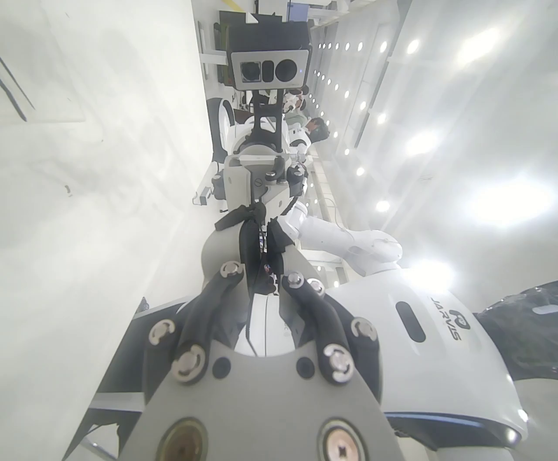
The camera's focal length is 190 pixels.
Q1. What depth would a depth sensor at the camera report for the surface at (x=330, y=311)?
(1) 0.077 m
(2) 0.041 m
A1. 1

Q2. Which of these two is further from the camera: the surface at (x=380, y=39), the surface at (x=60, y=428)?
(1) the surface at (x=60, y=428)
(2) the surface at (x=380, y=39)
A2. 2

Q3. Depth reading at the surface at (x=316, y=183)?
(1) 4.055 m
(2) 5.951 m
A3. 2

